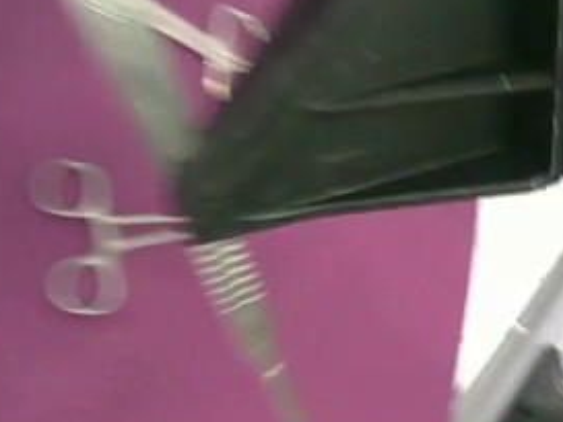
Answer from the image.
How far apart are the point at [456, 297] and the point at [343, 118] in real space, point to point, in m? Answer in JSON. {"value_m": 0.399}
depth of the point at [343, 118]
I need it in m. Answer in JSON. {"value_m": 0.153}
distance from camera to the point at [223, 402], in m? Answer in JSON. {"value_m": 0.353}
please estimate depth for the point at [539, 40]
I need it in m. Answer in JSON. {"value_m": 0.151}
